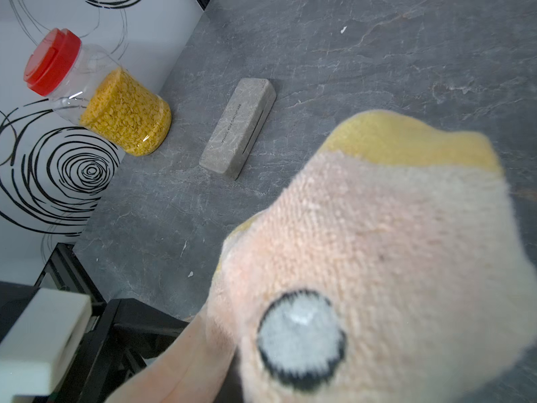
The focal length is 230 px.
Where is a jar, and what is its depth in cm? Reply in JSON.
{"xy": [91, 90], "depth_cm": 38.4}
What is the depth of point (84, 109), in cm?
39.0
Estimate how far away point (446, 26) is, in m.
0.286
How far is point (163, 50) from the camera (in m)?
0.612
